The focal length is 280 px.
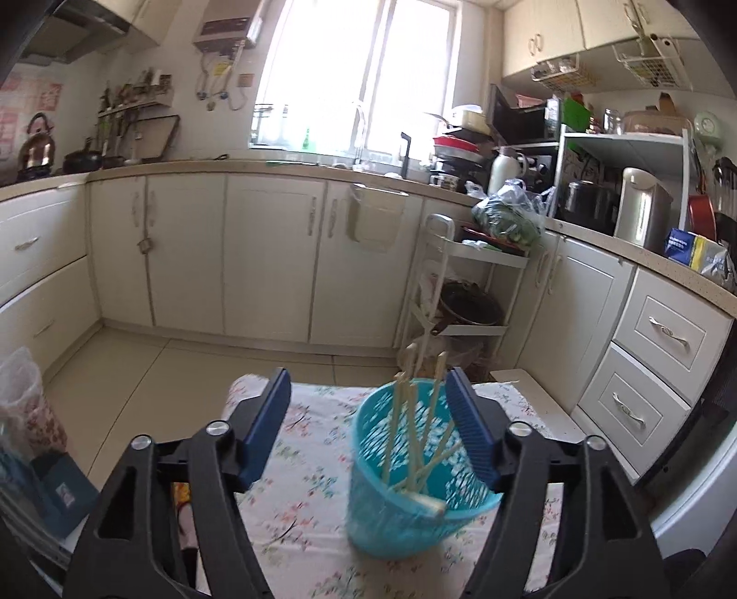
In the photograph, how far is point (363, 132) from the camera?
4.564 ft

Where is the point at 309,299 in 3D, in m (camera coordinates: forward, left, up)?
(1.112, 0.229, -0.001)

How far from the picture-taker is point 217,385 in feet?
3.05

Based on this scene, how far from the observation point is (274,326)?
113.8 centimetres

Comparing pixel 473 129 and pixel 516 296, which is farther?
pixel 473 129

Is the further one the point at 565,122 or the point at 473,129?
the point at 473,129

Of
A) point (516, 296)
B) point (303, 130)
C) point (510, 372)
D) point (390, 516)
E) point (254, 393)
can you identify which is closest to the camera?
point (390, 516)

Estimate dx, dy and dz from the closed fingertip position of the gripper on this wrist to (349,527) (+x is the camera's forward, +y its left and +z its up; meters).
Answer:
(0.075, 0.017, -0.182)

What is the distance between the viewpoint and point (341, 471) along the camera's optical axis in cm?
29.3

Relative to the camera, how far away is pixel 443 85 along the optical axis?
136.4cm

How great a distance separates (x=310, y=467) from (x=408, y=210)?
942 mm

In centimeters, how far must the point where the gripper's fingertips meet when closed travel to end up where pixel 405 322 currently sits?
105.4

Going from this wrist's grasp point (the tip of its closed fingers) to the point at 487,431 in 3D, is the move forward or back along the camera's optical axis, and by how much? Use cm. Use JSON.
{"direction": "back", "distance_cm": 5.5}

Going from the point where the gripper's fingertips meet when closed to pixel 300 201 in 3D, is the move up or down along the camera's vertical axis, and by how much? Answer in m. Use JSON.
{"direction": "up", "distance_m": 0.384}

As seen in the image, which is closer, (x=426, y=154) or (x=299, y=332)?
(x=299, y=332)

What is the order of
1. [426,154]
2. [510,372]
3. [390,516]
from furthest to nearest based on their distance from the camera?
1. [426,154]
2. [510,372]
3. [390,516]

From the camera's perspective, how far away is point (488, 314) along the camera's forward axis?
1.04m

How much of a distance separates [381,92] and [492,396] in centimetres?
166.3

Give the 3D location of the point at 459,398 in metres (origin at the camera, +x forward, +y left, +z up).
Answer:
(0.100, -0.035, -0.038)

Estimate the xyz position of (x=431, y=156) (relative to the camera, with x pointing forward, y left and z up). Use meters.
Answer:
(1.479, -0.378, 0.831)

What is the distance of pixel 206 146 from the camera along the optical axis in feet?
4.00

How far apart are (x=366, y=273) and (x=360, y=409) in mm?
928

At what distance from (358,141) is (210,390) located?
142.1 cm

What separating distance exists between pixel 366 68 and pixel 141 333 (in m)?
1.88

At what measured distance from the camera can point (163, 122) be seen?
1.06 metres

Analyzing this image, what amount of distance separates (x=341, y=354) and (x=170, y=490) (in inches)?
47.78

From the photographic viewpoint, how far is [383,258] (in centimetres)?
108.9
